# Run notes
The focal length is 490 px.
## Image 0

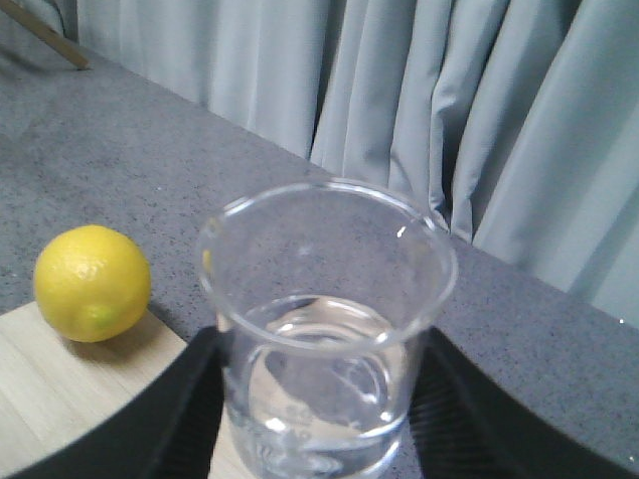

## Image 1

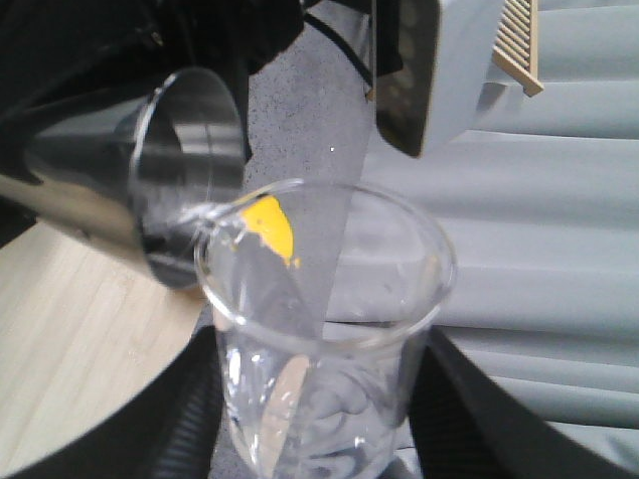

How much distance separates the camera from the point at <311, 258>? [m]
0.118 m.
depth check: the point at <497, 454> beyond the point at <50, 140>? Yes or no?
No.
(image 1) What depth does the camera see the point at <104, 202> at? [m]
0.113 m.
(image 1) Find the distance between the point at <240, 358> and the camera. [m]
0.095 m.
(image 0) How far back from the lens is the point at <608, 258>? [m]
0.492 m.
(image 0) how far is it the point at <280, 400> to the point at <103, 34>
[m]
0.841 m.
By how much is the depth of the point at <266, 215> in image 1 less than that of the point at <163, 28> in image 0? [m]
0.592 m.
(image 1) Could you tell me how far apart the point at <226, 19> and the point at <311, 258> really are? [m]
0.067 m.
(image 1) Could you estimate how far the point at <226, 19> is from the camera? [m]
0.128 m.
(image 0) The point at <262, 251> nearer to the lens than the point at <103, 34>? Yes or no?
Yes.
